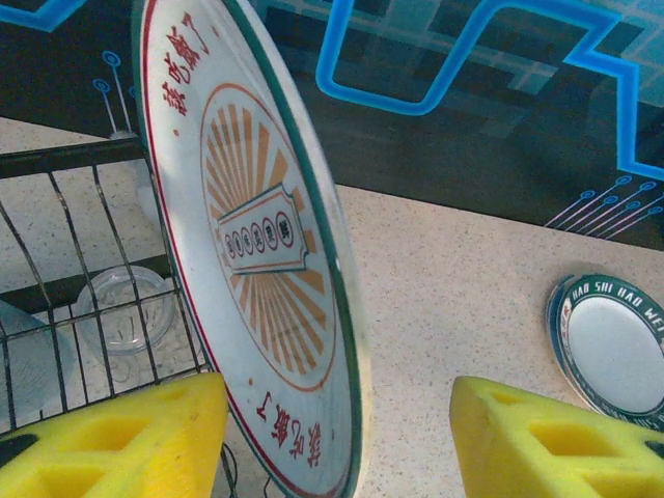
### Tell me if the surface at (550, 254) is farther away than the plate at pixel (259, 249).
Yes

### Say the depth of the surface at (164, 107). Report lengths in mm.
Approx. 193 millimetres

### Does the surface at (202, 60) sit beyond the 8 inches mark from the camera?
No

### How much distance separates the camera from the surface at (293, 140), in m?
Approx. 0.076 metres

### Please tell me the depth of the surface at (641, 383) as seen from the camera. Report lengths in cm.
Approx. 51.6 centimetres

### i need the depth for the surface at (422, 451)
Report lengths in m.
Approx. 0.428 metres

